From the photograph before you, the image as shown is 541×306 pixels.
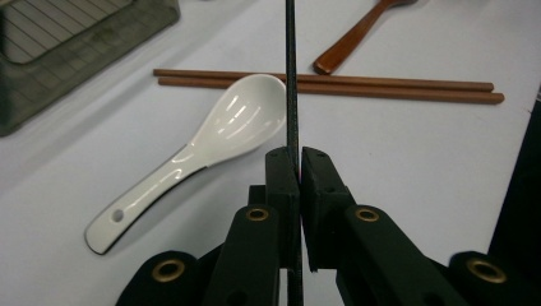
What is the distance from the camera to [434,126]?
0.197 metres

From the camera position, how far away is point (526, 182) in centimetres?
18.6

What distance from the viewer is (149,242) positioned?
0.145 metres

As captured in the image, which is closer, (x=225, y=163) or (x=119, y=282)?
(x=119, y=282)

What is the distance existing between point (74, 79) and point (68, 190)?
0.238 ft

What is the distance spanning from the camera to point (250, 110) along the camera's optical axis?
0.169 meters

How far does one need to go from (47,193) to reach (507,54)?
35.7cm

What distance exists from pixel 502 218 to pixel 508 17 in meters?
0.209

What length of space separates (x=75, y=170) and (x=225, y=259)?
0.477ft

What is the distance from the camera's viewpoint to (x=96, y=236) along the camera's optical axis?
13.7cm

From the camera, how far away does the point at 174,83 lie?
0.189 meters

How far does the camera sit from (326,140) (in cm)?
18.3

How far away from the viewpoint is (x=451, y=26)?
25.0 cm

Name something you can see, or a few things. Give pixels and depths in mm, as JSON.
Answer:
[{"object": "white ceramic spoon", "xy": [211, 137], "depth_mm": 163}, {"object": "thin black chopstick", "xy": [291, 77], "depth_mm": 127}]

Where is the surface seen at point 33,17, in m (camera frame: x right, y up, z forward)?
(-0.177, 0.102, 0.206)

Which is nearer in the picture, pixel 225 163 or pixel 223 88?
pixel 225 163

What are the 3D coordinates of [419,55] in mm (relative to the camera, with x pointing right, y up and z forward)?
(123, 81, 229)

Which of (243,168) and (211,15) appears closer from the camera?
(243,168)
